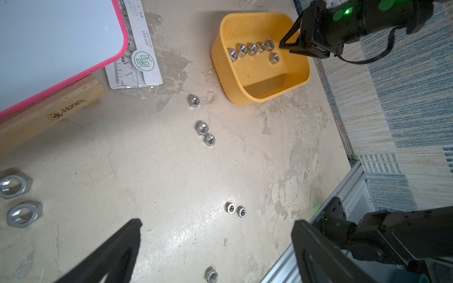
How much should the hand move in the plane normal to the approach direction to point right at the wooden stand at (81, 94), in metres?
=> 0.153 metres left; 0.049 metres up
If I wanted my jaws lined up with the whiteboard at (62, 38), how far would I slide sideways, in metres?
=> 0.150 metres left
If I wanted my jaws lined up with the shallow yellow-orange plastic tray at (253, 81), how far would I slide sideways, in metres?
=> 0.079 metres right
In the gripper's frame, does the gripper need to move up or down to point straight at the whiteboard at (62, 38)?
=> up
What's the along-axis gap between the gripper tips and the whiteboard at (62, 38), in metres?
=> about 0.111 metres
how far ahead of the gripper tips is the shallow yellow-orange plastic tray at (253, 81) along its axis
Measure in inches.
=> about 13.0 inches
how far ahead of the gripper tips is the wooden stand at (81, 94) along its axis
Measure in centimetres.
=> about 11.3 centimetres
